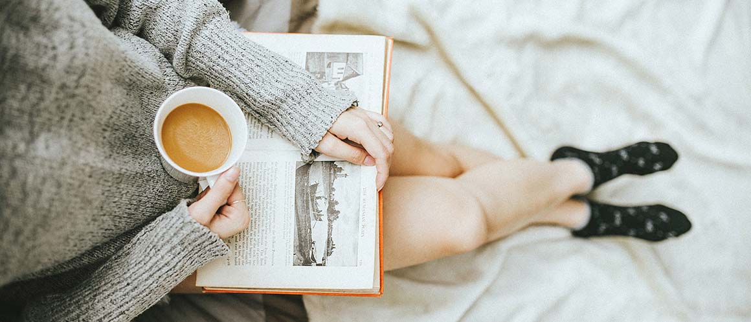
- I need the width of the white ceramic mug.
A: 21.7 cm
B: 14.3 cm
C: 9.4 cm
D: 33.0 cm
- C
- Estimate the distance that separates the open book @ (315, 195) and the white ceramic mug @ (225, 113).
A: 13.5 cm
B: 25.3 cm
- A
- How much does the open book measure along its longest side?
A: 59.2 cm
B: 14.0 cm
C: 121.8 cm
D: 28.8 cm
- D
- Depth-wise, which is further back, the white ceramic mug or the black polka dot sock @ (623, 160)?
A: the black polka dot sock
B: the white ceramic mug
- A
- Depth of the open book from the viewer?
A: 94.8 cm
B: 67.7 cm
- B
